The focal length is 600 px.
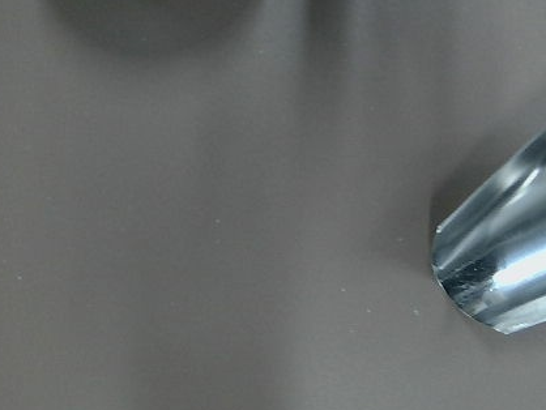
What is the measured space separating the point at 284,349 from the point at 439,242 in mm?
107

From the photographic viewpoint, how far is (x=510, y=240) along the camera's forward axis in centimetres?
31.3

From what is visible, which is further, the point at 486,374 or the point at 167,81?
the point at 167,81

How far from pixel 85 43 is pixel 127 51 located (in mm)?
25

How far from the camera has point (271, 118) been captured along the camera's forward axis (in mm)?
352

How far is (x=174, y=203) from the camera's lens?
354mm

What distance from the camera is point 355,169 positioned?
0.345m

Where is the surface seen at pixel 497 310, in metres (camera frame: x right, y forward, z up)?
(0.122, 0.319, -0.057)

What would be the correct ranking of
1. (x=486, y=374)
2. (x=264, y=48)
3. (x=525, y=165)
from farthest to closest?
1. (x=264, y=48)
2. (x=486, y=374)
3. (x=525, y=165)

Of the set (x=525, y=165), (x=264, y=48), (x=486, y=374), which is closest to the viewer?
(x=525, y=165)

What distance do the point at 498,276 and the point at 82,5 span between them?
0.930 ft

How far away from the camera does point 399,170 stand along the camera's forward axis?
0.343 m

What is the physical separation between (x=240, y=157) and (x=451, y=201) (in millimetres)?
123

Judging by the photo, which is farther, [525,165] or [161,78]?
[161,78]

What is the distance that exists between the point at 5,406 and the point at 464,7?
351 millimetres

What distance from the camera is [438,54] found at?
0.345 meters

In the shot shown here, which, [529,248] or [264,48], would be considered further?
[264,48]

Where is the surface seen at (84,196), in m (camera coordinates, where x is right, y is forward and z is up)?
(-0.109, 0.360, 0.005)

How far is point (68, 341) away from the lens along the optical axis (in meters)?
0.355

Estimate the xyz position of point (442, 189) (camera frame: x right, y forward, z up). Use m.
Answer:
(0.097, 0.340, 0.009)

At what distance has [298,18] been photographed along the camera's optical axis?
35.4 centimetres

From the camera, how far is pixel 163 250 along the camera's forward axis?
1.158ft

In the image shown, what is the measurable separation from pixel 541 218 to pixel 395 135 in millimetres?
92
